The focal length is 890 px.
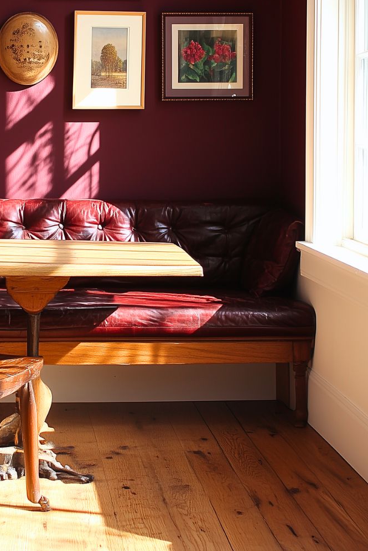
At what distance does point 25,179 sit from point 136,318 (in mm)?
1096

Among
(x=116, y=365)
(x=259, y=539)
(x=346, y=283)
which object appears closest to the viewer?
(x=259, y=539)

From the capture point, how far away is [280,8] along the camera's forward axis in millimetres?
4428

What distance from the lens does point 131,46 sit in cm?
437

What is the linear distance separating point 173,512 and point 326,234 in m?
1.42

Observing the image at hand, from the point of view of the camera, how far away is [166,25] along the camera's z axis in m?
4.36

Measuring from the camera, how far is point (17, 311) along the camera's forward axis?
3.68 metres

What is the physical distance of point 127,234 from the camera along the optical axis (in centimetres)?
430

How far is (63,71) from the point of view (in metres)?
4.37

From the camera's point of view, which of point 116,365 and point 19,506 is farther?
point 116,365

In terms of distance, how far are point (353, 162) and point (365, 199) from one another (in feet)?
0.58

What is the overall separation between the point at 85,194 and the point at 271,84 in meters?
1.10

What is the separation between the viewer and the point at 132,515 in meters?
2.93

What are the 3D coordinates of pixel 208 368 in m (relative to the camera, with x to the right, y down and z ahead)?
(0.11, 0.44, 4.25)

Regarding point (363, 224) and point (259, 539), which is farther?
point (363, 224)

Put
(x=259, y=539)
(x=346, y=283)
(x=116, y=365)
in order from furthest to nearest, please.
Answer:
(x=116, y=365) → (x=346, y=283) → (x=259, y=539)

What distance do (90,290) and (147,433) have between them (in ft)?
2.34

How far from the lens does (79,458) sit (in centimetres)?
344

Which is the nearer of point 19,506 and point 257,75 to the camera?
point 19,506

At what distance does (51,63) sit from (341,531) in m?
2.61

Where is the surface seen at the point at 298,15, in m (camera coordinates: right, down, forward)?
(0.54, -1.21, 4.10)

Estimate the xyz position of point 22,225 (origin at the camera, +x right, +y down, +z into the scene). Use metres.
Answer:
(-0.77, -0.24, 4.24)

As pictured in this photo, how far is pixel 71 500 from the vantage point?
305 centimetres
